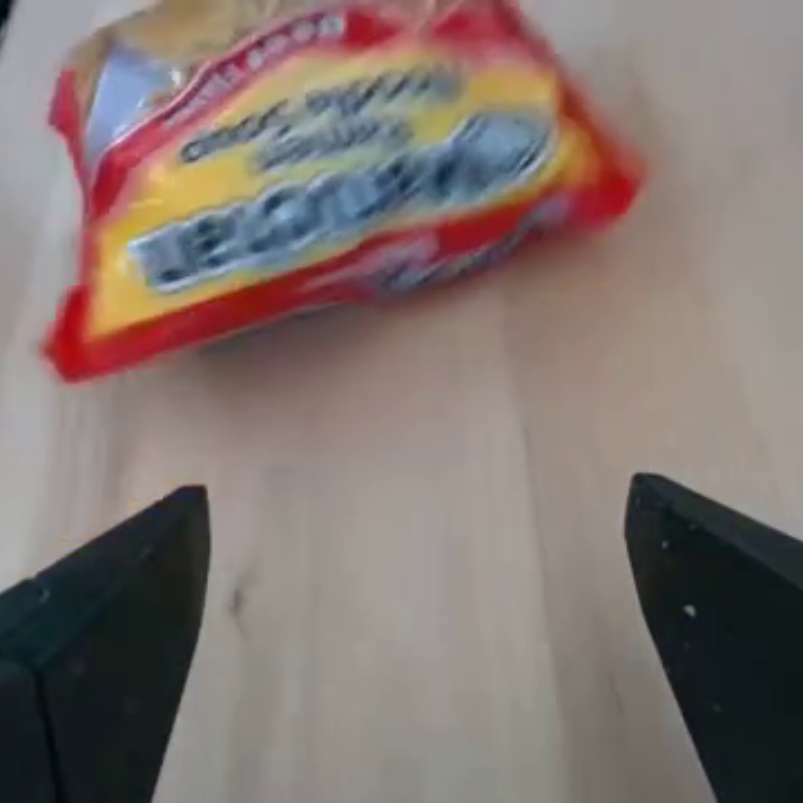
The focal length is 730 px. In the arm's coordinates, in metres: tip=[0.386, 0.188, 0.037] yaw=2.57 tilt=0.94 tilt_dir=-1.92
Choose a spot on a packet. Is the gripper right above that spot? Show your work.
Packet: at (322, 166)
Spot straight below the gripper: (452, 601)
Gap right in the image ≈ -0.015 m
Gap up in the image ≈ 0.084 m
Image right, in the arm's axes = (cos(yaw), sin(yaw)) = (cos(2.57), sin(2.57)) = (-0.841, 0.541)
Image up, in the arm's axes = (-sin(yaw), cos(yaw)) = (-0.541, -0.841)
Move = gap right × image right + gap up × image up = -0.015 × (-0.841, 0.541) + 0.084 × (-0.541, -0.841) = (-0.033, -0.079) m
New position = tip + move = (0.386, 0.188) + (-0.033, -0.079) = (0.353, 0.109) m
Distance to move = √((-0.033)² + (-0.079)²) = 0.086 m
Lined up (within 0.02 m)? 0.086 ≥ 0.02, so no
